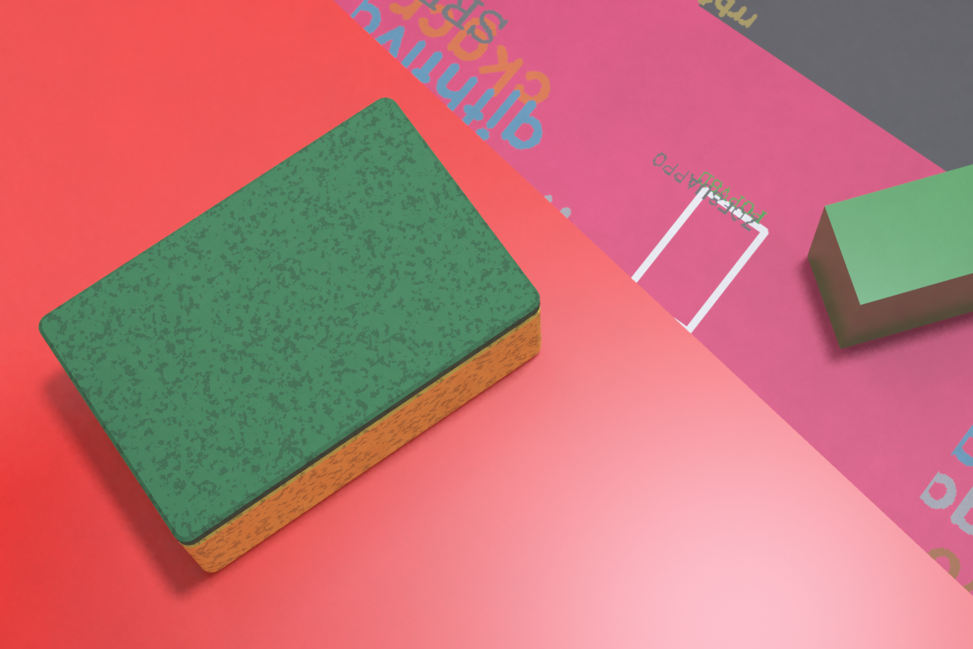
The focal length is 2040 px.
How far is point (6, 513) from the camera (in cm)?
52.0
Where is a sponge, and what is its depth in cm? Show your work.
Pixel: (296, 333)
Edges: (118, 451), (477, 212)
Size in the image = √((477 - 118)² + (451 - 212)²) = 431 px
Physical size ≈ 10.4 cm
Distance from the camera = focal length · physical size / size in the image = 2040 · 10.4 / 431 = 49.2 cm
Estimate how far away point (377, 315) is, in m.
0.490
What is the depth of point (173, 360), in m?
0.488
